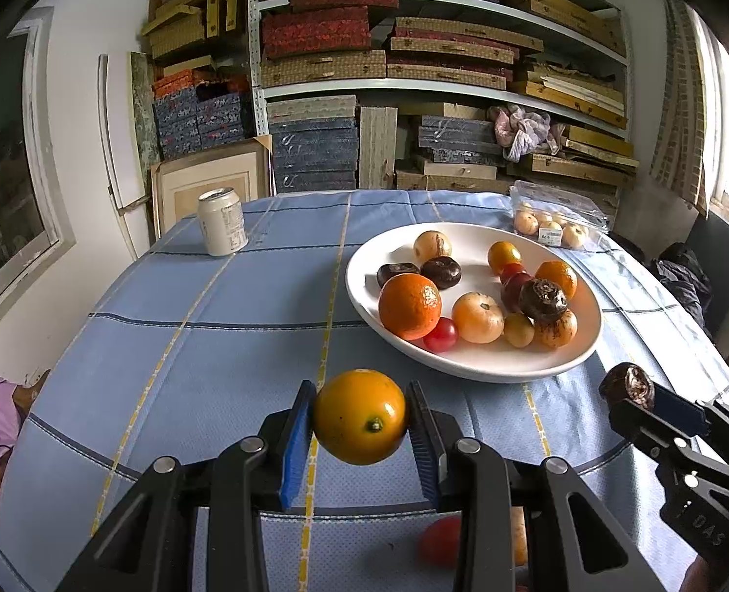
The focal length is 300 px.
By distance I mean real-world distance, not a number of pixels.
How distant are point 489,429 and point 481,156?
1.340 m

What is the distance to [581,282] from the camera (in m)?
0.267

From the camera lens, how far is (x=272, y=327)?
27.0cm

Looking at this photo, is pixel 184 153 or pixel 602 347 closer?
pixel 602 347

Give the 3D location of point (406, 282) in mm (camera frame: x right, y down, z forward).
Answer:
(29, -9, 203)

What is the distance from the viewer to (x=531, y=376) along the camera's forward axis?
17.0cm

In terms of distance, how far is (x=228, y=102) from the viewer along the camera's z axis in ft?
3.637

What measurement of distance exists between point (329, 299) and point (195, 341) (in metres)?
0.143

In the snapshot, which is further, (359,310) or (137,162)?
(137,162)

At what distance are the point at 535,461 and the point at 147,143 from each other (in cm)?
179.6

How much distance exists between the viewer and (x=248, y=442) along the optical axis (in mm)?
76

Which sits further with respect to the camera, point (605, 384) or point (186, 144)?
point (186, 144)

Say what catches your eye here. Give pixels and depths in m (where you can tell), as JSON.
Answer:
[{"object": "small yellow-orange citrus fruit", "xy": [360, 416], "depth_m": 0.094}, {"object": "red tomato", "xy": [441, 542], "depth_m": 0.105}, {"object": "white bowl", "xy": [482, 366]}, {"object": "drink can", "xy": [222, 221], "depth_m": 0.367}]

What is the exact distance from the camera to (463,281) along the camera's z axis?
0.316 meters

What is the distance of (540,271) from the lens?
26.7 cm

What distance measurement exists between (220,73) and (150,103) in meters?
0.429

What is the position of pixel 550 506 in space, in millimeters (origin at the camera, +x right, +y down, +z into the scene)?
(45, 49, 48)

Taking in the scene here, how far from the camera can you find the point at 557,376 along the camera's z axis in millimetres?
209
